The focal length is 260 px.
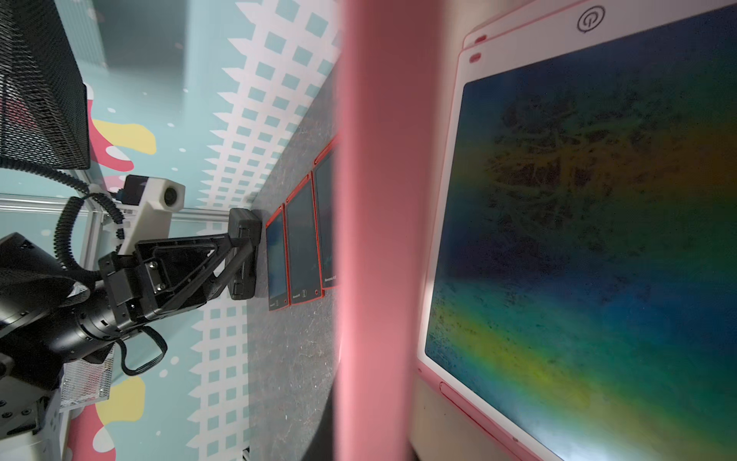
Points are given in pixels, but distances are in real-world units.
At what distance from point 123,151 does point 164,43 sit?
347 millimetres

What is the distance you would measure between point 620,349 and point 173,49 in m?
0.642

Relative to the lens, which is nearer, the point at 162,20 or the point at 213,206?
the point at 162,20

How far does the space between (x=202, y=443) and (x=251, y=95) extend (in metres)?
0.924

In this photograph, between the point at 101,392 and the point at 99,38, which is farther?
the point at 101,392

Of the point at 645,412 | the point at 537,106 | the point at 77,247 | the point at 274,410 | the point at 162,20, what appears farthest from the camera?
the point at 77,247

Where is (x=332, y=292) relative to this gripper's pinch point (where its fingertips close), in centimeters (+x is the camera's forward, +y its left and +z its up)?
(31.7, 4.8, -5.2)

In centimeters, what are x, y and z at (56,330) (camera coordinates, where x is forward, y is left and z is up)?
(25.5, 30.4, -9.9)

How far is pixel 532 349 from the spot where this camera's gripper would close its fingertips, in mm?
144

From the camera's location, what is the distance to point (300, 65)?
0.492m

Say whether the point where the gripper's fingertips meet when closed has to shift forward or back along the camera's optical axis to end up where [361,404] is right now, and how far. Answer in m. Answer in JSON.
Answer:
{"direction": "back", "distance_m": 0.037}

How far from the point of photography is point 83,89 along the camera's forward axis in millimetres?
404

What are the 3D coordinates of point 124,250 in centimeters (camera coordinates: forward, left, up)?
(26.1, 24.2, -2.5)

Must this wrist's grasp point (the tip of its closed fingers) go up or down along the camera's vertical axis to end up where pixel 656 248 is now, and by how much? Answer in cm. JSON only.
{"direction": "up", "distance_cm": 3.9}

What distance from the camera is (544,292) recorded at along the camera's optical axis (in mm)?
173

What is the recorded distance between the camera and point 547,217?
17.4cm

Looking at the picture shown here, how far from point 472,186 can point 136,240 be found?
13.26 inches

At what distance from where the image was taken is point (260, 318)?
0.734m

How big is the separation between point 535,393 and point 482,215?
12.1 cm

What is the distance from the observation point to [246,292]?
2.515 ft

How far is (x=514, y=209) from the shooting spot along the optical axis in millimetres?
191

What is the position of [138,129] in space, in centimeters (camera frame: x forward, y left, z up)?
(57.3, 50.0, 19.6)

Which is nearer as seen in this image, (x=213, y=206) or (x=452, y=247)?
(x=452, y=247)

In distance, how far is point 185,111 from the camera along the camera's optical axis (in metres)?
0.550

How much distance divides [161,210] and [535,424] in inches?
15.17

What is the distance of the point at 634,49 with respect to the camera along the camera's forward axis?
0.144 metres

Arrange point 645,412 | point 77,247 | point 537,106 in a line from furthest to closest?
point 77,247 > point 537,106 > point 645,412
